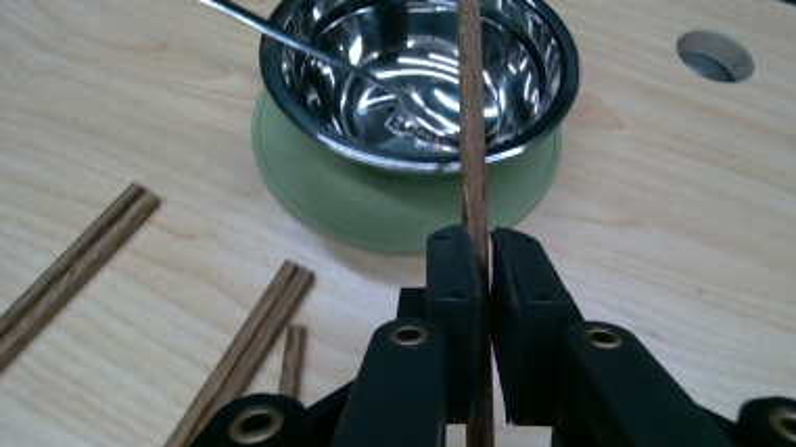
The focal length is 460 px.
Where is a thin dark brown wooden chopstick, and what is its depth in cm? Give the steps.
Position in the image: (109, 232)
Edges: (55, 263), (80, 287)
Size in the image = sqrt((80 - 55)^2 + (287 - 263)^2) = 35 px
Physical size: about 1.4 cm
Depth = focal length * physical size / size in the image = 460 * 1.4 / 35 = 18.4 cm
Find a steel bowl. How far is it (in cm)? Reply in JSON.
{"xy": [391, 36], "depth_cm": 23.7}
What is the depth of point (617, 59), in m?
0.28
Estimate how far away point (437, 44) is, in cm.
24.1
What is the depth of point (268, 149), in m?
0.22
